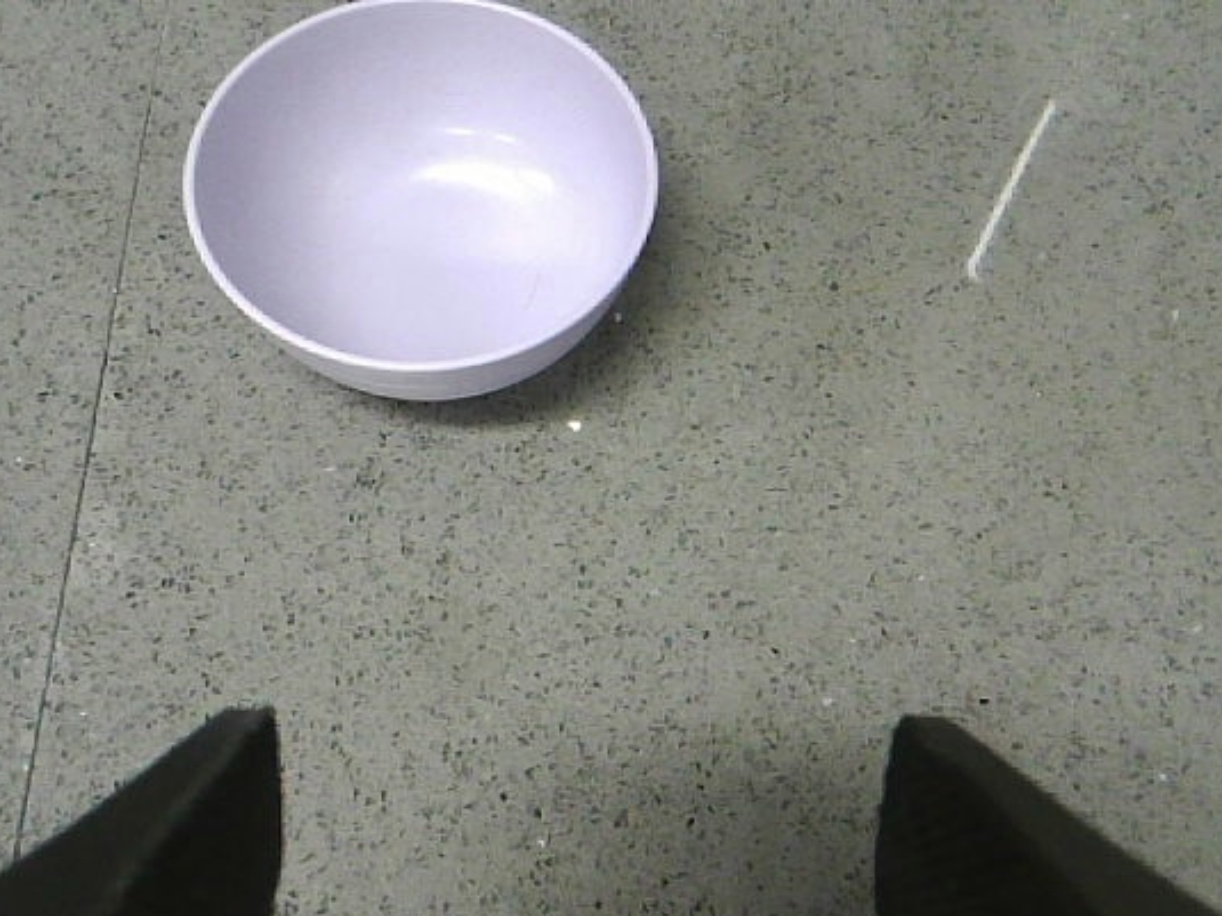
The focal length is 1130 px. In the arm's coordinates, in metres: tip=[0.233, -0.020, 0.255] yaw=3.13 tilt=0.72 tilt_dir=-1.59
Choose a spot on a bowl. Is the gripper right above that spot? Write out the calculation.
Bowl: pixel (421, 177)
Where the gripper would land: (563, 871)
Gap right in the image ≈ -0.052 m
Gap up in the image ≈ 0.217 m
Image right, in the arm's axes = (cos(yaw), sin(yaw)) = (cos(3.13), sin(3.13)) = (-1.000, 0.012)
Image up, in the arm's axes = (-sin(yaw), cos(yaw)) = (-0.012, -1.000)
Move = gap right × image right + gap up × image up = -0.052 × (-1.000, 0.012) + 0.217 × (-0.012, -1.000) = (0.049, -0.218) m
Target = tip + move = (0.233, -0.020) + (0.049, -0.218) = (0.282, -0.238) m
Length of the move = √(0.049² + (-0.218)²) = 0.223 m
Lined up (within 0.02 m)? 0.223 ≥ 0.02, so no
